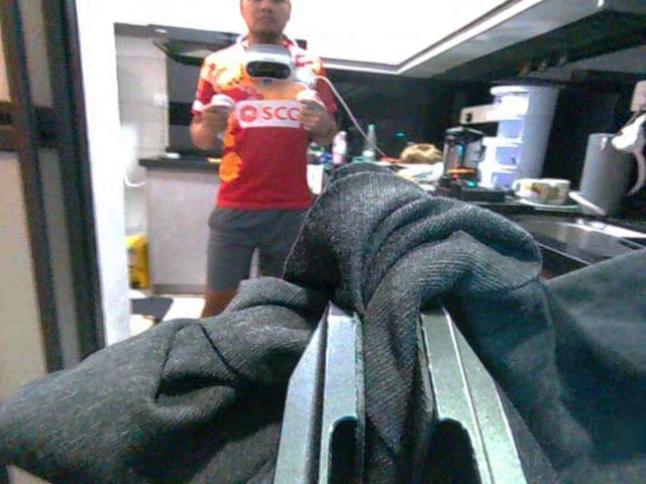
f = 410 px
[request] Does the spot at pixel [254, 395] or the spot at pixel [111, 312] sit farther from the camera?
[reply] The spot at pixel [111, 312]
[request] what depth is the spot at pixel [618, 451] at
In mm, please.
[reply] 106 mm
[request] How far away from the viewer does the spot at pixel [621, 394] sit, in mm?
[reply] 107 mm
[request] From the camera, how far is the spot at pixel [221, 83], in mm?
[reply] 1227 mm
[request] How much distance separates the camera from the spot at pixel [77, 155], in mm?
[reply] 847 mm
